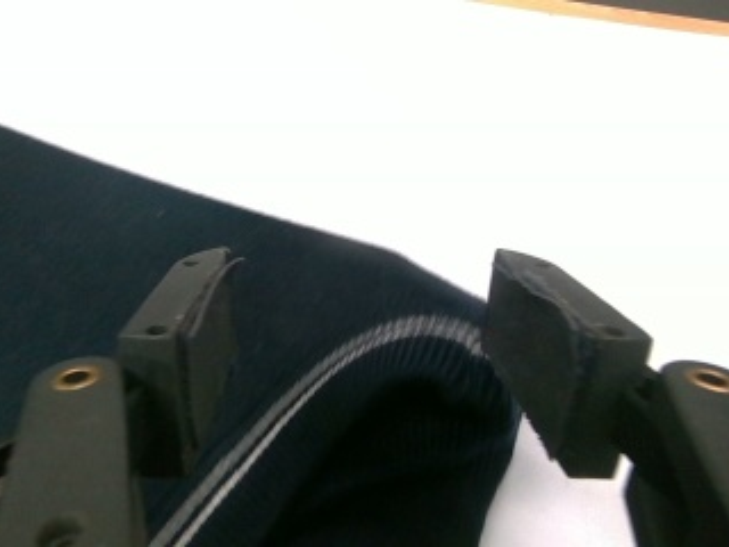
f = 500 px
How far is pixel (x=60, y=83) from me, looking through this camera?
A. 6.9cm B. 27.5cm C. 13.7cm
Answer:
B.
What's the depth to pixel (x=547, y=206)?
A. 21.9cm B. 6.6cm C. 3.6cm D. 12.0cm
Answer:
A.
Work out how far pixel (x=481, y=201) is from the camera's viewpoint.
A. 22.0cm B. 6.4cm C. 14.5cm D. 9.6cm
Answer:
A.
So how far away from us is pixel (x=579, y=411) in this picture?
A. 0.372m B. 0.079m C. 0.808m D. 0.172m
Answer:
B.
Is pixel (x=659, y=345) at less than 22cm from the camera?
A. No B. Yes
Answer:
B.
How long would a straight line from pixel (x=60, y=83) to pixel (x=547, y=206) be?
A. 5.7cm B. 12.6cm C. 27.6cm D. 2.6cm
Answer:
C.
